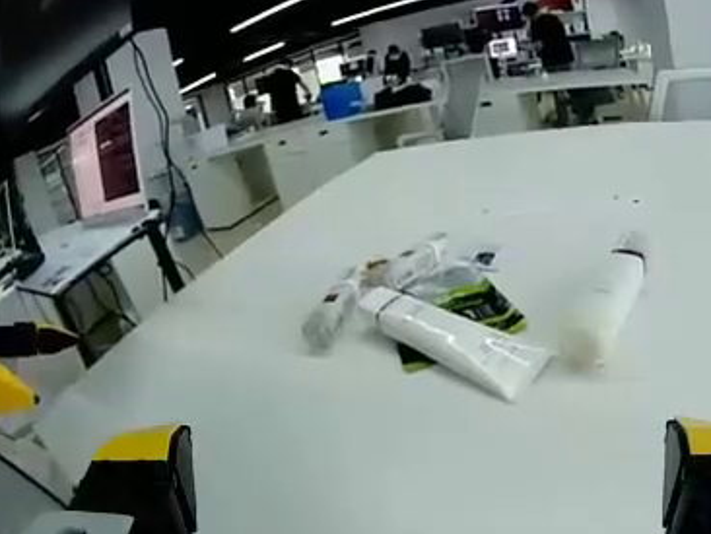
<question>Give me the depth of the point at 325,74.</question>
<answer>544.7 cm</answer>
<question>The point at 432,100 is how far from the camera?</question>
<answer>250.8 cm</answer>
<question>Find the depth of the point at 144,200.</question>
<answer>68.5 cm</answer>
